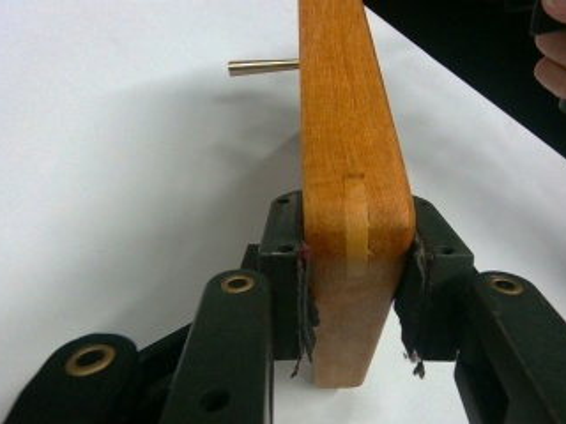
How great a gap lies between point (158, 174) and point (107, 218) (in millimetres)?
36

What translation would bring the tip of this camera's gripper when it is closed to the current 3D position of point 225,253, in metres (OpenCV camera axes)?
(-0.046, 0.018, 0.079)

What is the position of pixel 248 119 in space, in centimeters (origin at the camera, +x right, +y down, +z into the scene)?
(-2.2, -6.0, 25.1)

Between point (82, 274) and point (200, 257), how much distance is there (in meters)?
0.049

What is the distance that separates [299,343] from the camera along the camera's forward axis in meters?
0.083

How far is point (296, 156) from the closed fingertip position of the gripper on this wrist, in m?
0.140

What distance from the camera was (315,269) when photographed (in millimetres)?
84

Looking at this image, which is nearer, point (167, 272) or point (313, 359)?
point (313, 359)

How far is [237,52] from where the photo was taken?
0.290m

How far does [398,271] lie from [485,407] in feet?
0.100

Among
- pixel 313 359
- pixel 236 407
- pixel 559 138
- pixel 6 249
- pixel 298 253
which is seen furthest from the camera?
pixel 559 138

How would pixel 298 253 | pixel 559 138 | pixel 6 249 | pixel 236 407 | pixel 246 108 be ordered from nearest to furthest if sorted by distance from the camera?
1. pixel 236 407
2. pixel 298 253
3. pixel 6 249
4. pixel 246 108
5. pixel 559 138

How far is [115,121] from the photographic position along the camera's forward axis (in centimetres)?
21.6

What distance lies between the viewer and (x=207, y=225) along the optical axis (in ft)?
0.642

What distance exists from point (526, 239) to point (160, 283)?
25.3 centimetres

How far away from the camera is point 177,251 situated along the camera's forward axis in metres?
0.183

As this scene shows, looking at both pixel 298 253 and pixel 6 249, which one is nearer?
pixel 298 253

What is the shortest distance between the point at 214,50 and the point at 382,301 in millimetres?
247

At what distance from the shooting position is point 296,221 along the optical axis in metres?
0.092

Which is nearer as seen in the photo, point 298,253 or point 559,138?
point 298,253

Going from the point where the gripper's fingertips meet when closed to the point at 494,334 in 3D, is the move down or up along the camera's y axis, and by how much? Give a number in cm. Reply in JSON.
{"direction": "down", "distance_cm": 1.8}

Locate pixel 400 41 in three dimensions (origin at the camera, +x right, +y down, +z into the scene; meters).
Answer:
(0.125, -0.181, 0.396)

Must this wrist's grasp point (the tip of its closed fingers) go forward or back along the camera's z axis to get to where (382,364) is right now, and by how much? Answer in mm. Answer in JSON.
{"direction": "forward", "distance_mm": 68}

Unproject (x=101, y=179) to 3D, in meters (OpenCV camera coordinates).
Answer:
(-0.087, -0.016, 0.192)

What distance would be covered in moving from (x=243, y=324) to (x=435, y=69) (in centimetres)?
39.8

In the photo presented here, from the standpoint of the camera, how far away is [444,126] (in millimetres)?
327

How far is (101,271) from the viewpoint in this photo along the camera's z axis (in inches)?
6.59
